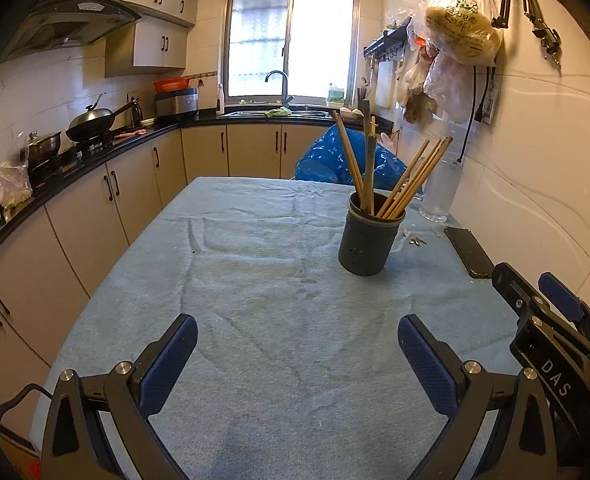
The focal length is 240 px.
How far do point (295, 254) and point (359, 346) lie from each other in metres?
0.175

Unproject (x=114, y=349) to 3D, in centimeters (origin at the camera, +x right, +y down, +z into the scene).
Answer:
(-21.2, 12.5, 19.6)

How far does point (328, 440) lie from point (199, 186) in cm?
58.2

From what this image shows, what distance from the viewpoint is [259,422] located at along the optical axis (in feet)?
0.541

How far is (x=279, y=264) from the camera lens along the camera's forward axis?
13.59 inches

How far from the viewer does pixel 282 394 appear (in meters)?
0.190

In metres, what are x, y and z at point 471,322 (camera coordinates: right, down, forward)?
(0.255, 0.118, 0.259)

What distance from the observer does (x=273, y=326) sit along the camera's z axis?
0.258 meters

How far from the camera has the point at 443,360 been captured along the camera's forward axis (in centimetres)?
6.9

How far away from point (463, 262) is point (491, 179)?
330 mm

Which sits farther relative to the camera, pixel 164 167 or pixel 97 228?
pixel 164 167

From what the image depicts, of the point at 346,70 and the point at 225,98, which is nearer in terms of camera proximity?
the point at 346,70

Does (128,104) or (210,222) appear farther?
(128,104)

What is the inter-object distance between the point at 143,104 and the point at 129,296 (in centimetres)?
195.2

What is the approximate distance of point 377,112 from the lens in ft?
5.287

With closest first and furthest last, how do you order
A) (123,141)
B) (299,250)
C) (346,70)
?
(299,250), (123,141), (346,70)

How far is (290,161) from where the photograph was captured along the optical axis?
1507 millimetres

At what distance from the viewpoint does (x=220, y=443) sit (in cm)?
14.2

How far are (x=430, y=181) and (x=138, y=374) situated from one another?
0.586m

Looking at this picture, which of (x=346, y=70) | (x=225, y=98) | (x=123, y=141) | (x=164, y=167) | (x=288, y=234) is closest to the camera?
(x=288, y=234)

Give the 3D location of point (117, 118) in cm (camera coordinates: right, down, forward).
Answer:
(-131.1, -91.0, 122.2)

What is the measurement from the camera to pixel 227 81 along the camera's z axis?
5.731 feet

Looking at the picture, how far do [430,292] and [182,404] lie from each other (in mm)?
352
